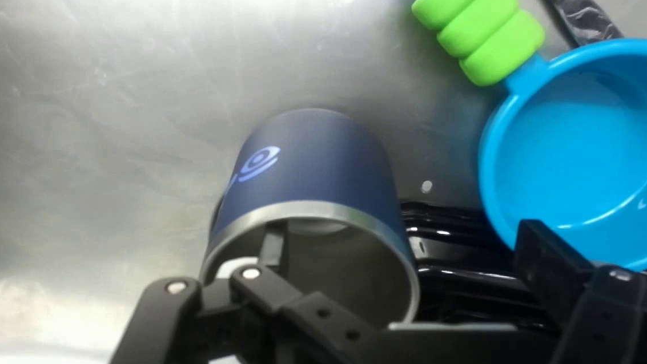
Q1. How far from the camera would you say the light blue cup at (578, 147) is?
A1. 24.1 centimeters

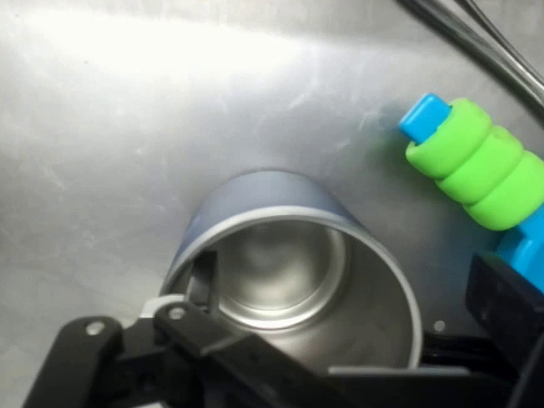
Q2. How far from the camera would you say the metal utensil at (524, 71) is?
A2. 22.0 centimeters

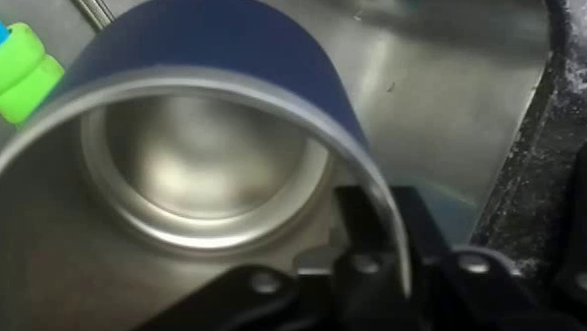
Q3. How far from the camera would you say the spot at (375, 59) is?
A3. 44.0 centimeters

